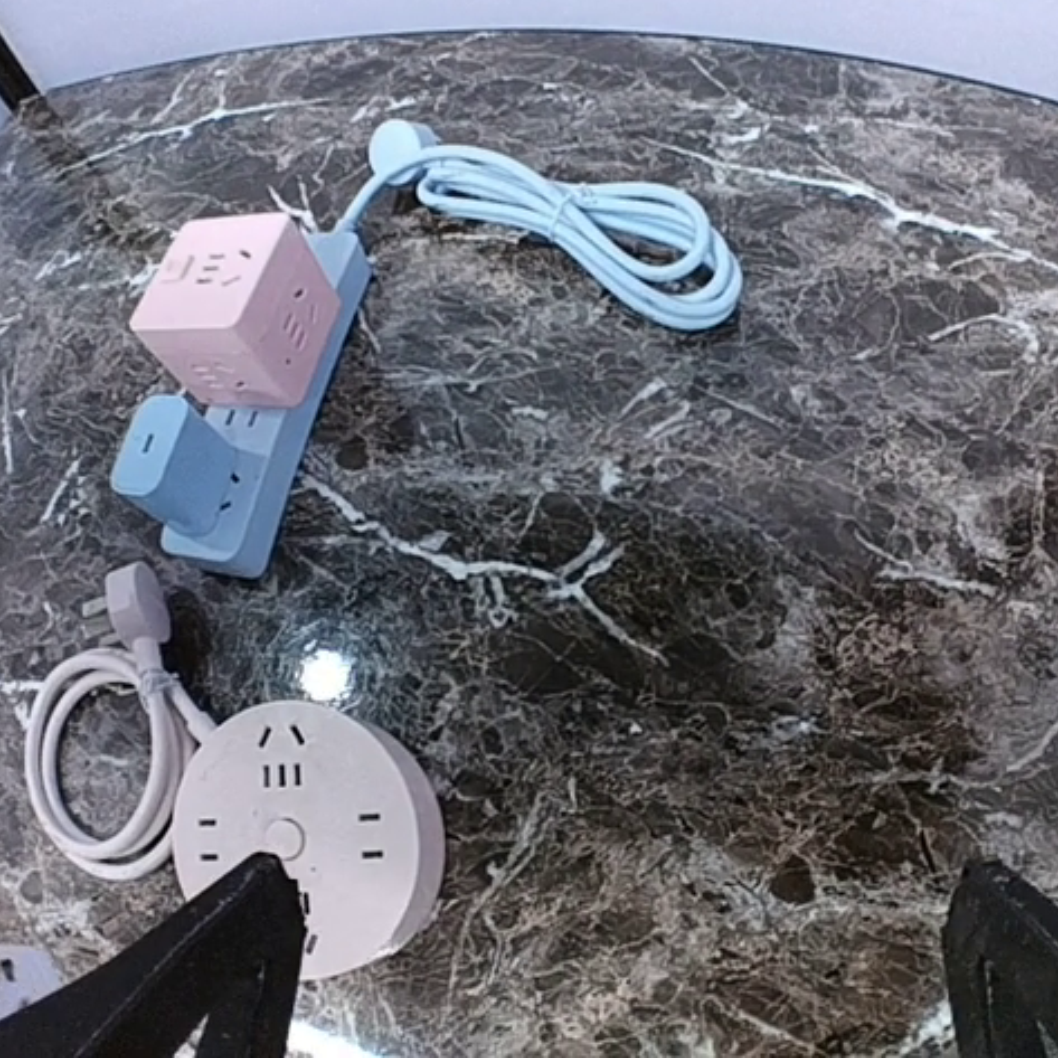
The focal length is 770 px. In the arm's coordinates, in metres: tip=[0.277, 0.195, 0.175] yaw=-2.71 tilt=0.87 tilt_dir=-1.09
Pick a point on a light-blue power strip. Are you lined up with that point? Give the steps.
Light-blue power strip: pixel (213, 470)
Going straight down, the gripper lands at: (659, 871)
Offset right in the image: about -0.174 m
Offset up in the image: about 0.143 m
Image right, in the arm's axes = (cos(yaw), sin(yaw)) = (cos(-2.71), sin(-2.71)) = (-0.908, -0.418)
Image up, in the arm's axes = (-sin(yaw), cos(yaw)) = (0.418, -0.908)
Move = offset right * image right + offset up * image up = -0.174 * (-0.908, -0.418) + 0.143 * (0.418, -0.908) = (0.218, -0.057) m
Goal = tip + move = (0.277, 0.195) + (0.218, -0.057) = (0.495, 0.138) m
Length of the move = sqrt(0.218^2 + (-0.057)^2) = 0.225 m
Lined up (within 0.02 m)? 0.225 >= 0.02, so no
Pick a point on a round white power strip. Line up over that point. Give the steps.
Round white power strip: pixel (294, 779)
Going straight down, the gripper lands at: (659, 871)
Offset right in the image: about -0.125 m
Offset up in the image: about 0.027 m
Image right, in the arm's axes = (cos(yaw), sin(yaw)) = (cos(-2.71), sin(-2.71)) = (-0.908, -0.418)
Image up, in the arm's axes = (-sin(yaw), cos(yaw)) = (0.418, -0.908)
Move = offset right * image right + offset up * image up = -0.125 * (-0.908, -0.418) + 0.027 * (0.418, -0.908) = (0.125, 0.028) m
Goal = tip + move = (0.277, 0.195) + (0.125, 0.028) = (0.402, 0.223) m
Length of the move = sqrt(0.125^2 + 0.028^2) = 0.128 m
Lined up already (within 0.02 m)? 0.128 >= 0.02, so no
